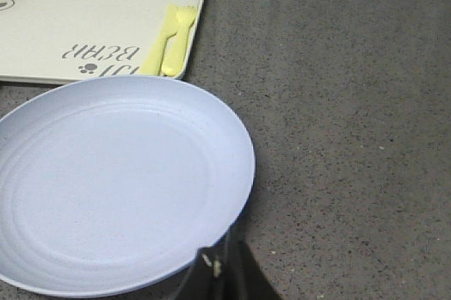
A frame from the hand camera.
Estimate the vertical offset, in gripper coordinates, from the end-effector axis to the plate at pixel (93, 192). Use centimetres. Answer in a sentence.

The gripper's vertical error to the plate at pixel (93, 192), expressed in its own frame, is 7.5 cm down.

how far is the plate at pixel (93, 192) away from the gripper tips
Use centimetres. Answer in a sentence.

The fingertips are 25.4 cm from the plate at pixel (93, 192).

